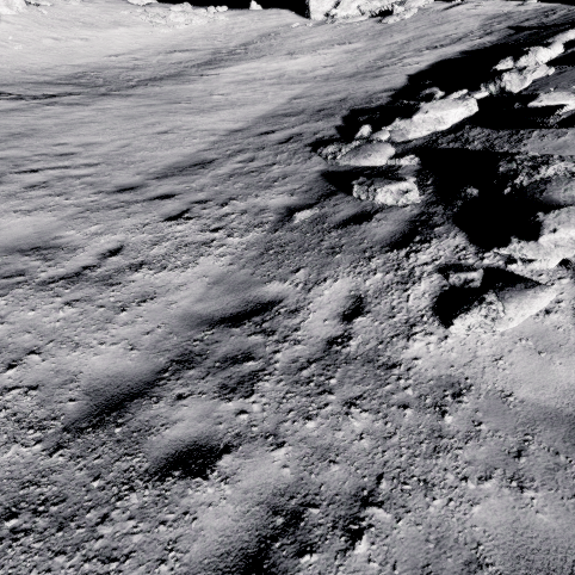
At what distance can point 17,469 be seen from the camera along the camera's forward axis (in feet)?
11.7

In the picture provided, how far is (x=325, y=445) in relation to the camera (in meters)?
3.35

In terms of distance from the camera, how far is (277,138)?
395 inches

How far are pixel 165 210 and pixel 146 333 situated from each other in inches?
125

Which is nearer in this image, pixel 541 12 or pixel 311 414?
pixel 311 414

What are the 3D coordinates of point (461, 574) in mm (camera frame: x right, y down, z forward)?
(1138, 1873, 2488)

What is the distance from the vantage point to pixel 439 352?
394 cm

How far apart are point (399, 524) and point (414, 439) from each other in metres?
0.71

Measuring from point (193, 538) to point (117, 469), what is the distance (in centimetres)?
99

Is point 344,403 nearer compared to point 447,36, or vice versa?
point 344,403

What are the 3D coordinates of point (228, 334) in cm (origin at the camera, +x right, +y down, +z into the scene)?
(-71, 57, 471)

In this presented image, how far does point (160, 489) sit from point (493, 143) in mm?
7445

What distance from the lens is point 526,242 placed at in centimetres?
427

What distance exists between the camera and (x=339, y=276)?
4972 millimetres

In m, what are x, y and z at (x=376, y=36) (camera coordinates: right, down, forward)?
(4.58, -12.91, 19.13)

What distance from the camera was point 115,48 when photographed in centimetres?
2464

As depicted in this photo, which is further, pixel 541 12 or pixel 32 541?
pixel 541 12

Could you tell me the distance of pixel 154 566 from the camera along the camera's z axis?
9.14 feet

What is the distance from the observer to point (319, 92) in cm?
1371

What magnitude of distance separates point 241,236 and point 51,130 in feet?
31.8

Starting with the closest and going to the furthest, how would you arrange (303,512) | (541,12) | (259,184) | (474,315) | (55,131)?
1. (303,512)
2. (474,315)
3. (259,184)
4. (55,131)
5. (541,12)

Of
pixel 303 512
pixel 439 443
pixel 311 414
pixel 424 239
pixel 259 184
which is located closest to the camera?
pixel 303 512

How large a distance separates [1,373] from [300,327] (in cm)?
338
